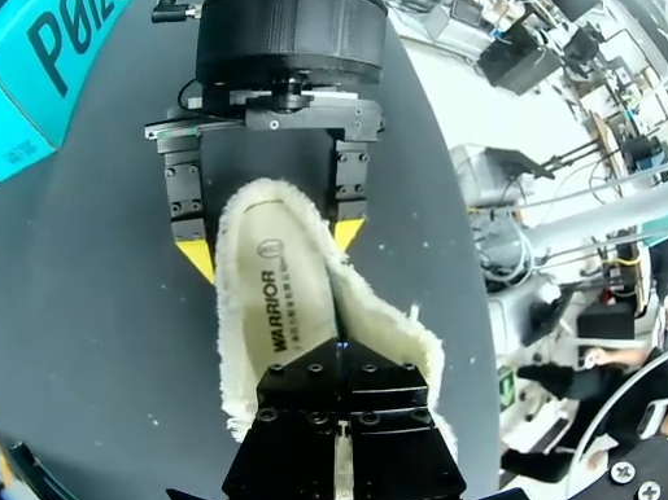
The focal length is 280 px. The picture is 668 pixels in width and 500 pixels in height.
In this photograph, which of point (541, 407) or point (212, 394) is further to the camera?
point (541, 407)

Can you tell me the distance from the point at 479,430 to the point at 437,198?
0.870 feet

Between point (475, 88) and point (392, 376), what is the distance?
6.883 ft

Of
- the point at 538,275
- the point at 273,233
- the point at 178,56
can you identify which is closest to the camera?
the point at 273,233

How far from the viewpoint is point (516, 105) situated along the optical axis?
1701mm

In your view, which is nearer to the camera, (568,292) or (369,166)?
(369,166)

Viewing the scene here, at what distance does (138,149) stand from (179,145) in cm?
10.7

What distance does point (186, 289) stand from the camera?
0.17m

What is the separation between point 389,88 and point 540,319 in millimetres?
972

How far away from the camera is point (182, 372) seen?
0.16m

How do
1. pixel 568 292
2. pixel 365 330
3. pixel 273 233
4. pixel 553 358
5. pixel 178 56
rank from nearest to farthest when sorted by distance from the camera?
1. pixel 365 330
2. pixel 273 233
3. pixel 178 56
4. pixel 568 292
5. pixel 553 358

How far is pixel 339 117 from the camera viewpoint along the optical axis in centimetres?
13.3

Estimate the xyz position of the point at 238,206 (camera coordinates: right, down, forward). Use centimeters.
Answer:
(-5.7, -2.5, 15.3)

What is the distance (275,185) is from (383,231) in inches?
4.12

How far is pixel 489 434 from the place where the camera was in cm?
23.3

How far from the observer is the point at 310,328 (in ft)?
0.49

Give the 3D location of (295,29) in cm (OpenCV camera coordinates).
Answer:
(-1.3, -7.0, 6.5)

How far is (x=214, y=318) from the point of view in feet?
0.58

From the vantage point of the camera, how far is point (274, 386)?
2.97 inches

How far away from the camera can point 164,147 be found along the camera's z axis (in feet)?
0.37

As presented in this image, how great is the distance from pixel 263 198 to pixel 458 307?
0.20 meters

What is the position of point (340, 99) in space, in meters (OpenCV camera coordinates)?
(0.003, -0.079, 0.128)

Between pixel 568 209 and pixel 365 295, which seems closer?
pixel 365 295
